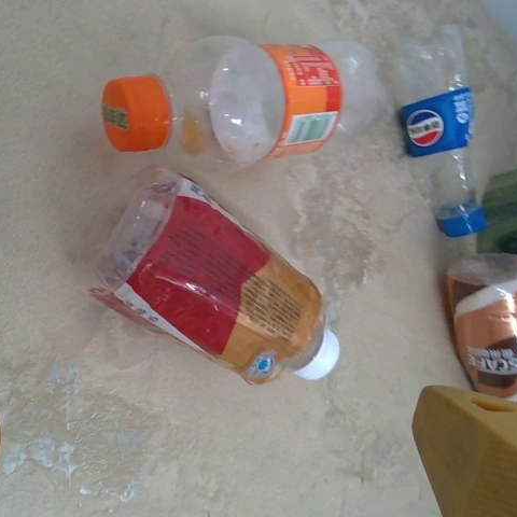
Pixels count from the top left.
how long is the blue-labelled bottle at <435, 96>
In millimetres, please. 155 mm
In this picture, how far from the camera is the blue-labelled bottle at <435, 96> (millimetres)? 304 mm
